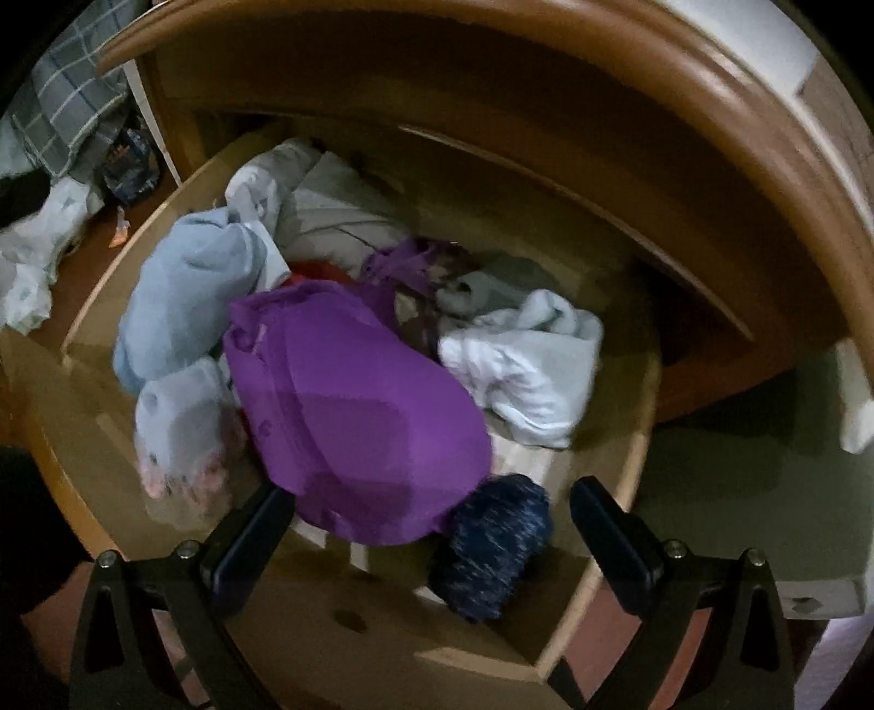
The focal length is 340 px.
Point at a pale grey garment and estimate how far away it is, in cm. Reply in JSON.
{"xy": [526, 363], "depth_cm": 15.1}
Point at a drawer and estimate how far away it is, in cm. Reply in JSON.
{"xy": [295, 634], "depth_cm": 8.7}
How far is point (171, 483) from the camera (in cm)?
9.5
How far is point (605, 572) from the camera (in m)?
0.074
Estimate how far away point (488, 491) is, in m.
0.154
